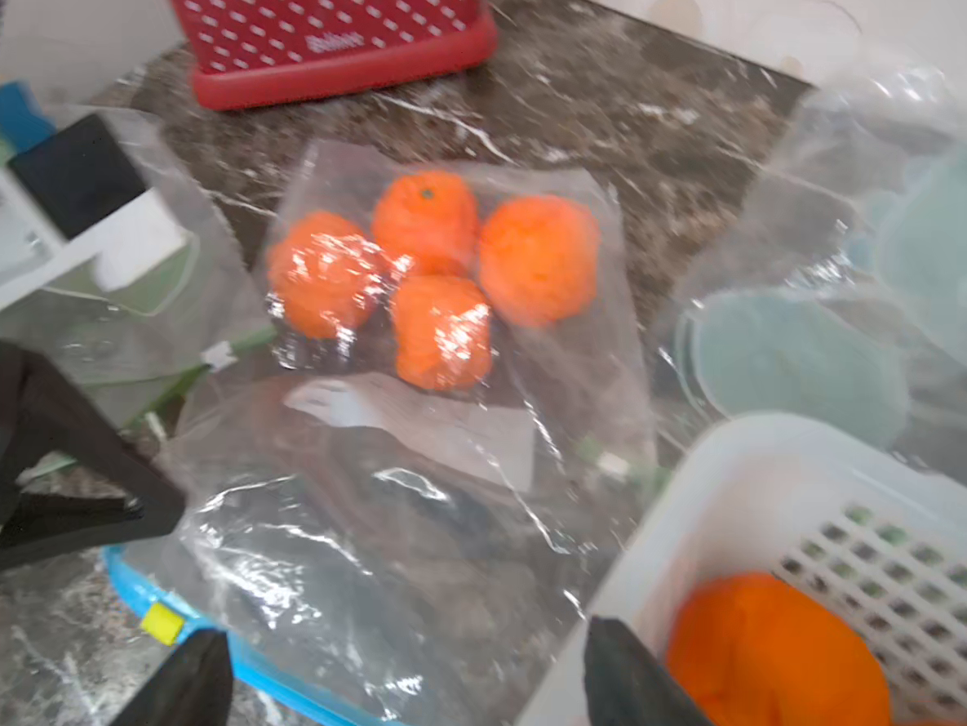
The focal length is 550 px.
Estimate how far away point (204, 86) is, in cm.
48.5
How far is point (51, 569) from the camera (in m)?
0.311
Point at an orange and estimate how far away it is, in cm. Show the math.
Position in the image: (542, 232)
Edges: (479, 261), (596, 261)
Size in pixels = 596 - 479 = 117 px
Real size ≈ 6.7 cm
Distance = focal length * real size / size in pixels = 550 * 6.7 / 117 = 31.5 cm
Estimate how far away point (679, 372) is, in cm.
32.0
